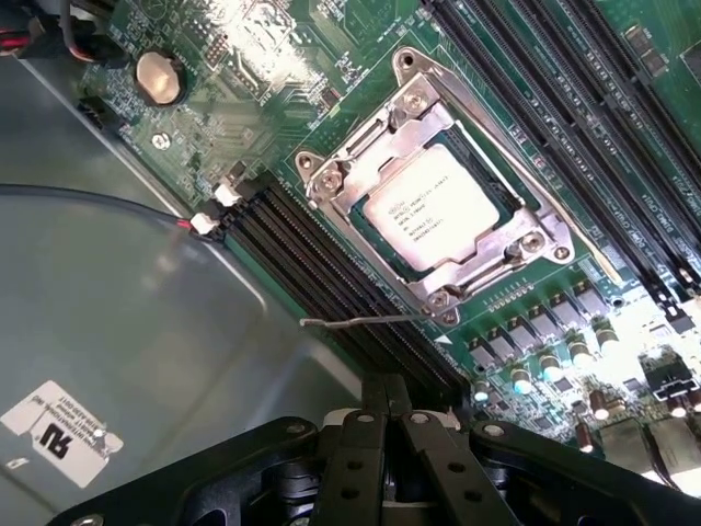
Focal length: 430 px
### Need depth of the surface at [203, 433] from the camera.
15.8 cm

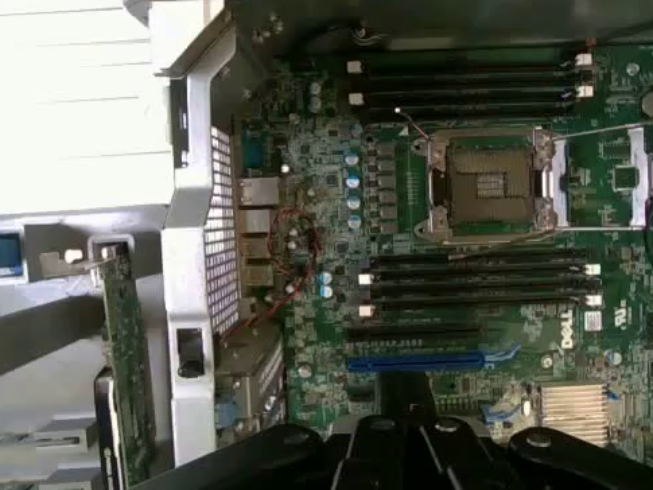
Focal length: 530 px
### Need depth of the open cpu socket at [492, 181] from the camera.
34.8 cm

